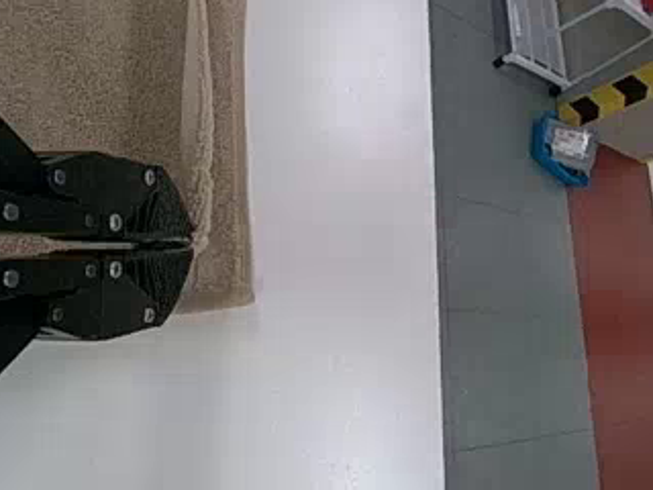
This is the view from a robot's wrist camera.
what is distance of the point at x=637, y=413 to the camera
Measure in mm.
Estimated at 1919 millimeters.

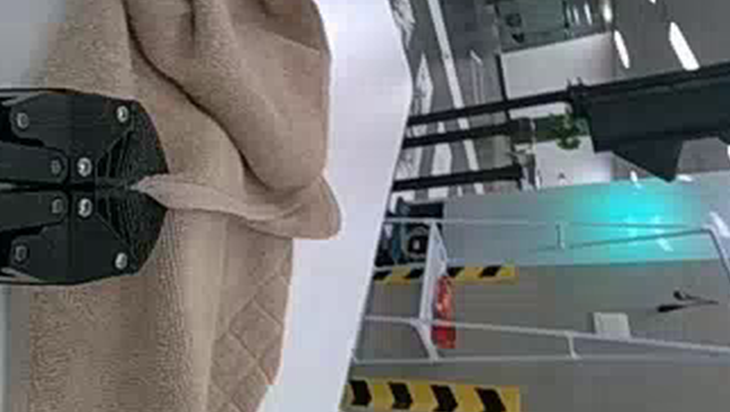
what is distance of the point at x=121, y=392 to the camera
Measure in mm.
Estimated at 232 millimeters.

